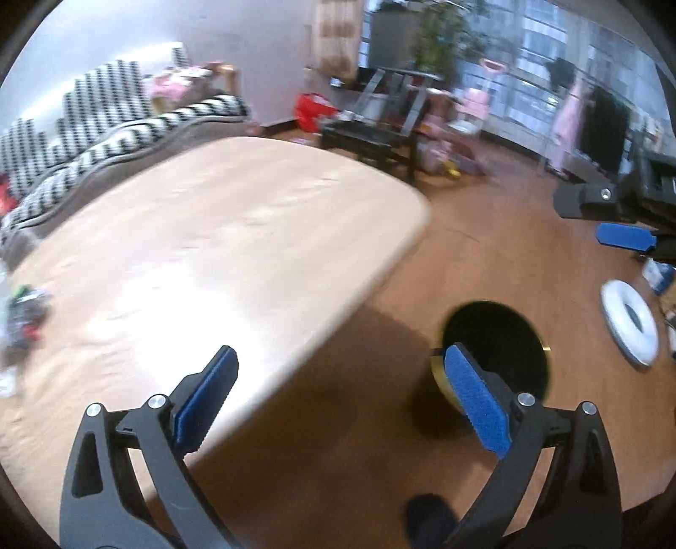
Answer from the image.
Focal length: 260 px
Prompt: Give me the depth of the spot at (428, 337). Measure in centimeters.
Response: 66.7

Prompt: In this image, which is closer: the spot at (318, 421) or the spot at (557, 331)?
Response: spot at (318, 421)

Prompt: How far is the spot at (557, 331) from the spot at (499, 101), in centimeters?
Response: 293.2

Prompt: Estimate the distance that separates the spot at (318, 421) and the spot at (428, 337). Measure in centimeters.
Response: 36.4

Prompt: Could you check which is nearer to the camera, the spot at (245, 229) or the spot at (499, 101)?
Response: spot at (245, 229)

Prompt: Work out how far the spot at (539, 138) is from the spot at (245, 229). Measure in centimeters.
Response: 339.3

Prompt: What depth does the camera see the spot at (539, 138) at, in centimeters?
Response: 203.4

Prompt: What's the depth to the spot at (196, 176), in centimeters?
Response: 35.3

